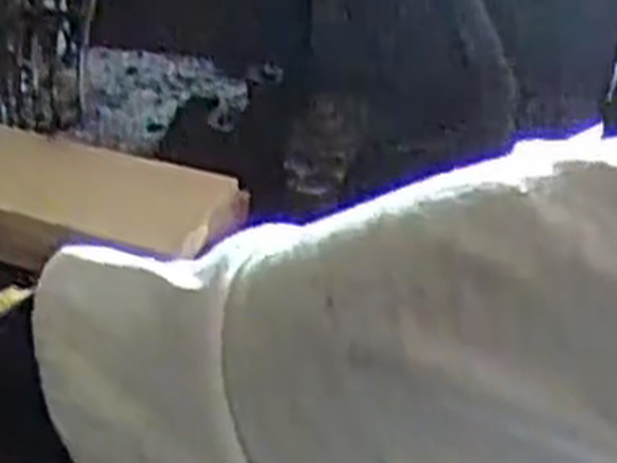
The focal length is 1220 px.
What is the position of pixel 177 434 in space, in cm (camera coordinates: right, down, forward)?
(-3.8, 5.9, 35.3)

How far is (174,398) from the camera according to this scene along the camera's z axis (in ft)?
1.158

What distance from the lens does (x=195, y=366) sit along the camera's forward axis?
13.80 inches

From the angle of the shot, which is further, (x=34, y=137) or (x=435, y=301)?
(x=34, y=137)

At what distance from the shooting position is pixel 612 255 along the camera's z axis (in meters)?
0.291

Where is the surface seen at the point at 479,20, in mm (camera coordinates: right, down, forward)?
(95, -117, 686)

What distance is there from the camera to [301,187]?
2.161 feet

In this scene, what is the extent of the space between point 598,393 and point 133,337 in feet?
0.456

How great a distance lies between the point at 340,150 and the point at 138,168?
0.109 metres

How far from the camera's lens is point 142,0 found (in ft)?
2.390

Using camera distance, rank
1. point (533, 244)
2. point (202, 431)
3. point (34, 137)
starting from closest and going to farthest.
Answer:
1. point (533, 244)
2. point (202, 431)
3. point (34, 137)

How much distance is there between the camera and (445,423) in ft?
1.027

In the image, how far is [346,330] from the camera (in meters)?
0.325

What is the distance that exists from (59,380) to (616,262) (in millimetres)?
170

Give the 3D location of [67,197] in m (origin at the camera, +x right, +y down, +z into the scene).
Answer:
(-0.126, -0.018, 0.631)

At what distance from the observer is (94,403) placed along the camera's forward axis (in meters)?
0.361

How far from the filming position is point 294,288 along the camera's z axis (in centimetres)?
34.2

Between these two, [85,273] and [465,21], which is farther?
[465,21]

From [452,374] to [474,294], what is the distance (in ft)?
0.069

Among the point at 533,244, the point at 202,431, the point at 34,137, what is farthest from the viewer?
the point at 34,137

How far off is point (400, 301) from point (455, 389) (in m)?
0.026

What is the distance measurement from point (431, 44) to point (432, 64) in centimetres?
1.8

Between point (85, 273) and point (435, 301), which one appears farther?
point (85, 273)
